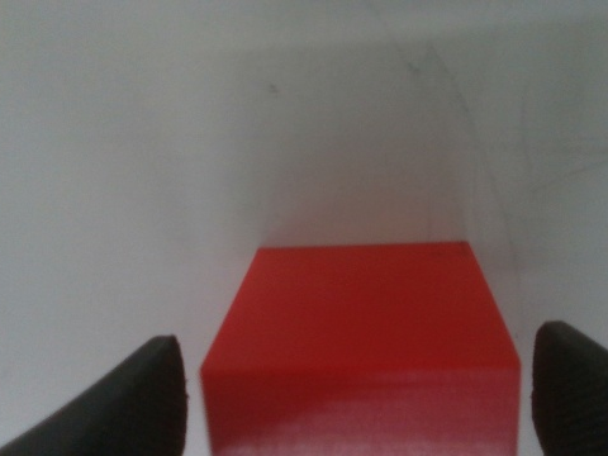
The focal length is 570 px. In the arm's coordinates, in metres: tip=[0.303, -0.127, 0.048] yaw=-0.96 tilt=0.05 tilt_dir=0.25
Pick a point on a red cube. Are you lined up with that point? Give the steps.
Red cube: at (365, 336)
Spot straight below the gripper: (364, 377)
Gap right in the picture ≈ 0.000 m
Gap up in the picture ≈ 0.014 m
Picture right, in the arm's axes = (cos(yaw), sin(yaw)) = (cos(-0.96), sin(-0.96)) = (0.574, -0.819)
Picture up, in the arm's axes = (-sin(yaw), cos(yaw)) = (0.819, 0.574)
Move = gap right × picture right + gap up × picture up = 0.000 × (0.574, -0.819) + 0.014 × (0.819, 0.574) = (0.011, 0.008) m
Goal = tip + move = (0.303, -0.127) + (0.011, 0.008) = (0.314, -0.119) m
Distance to move = √(0.011² + 0.008²) = 0.014 m
Lined up (within 0.02 m)? 0.014 < 0.02, so yes
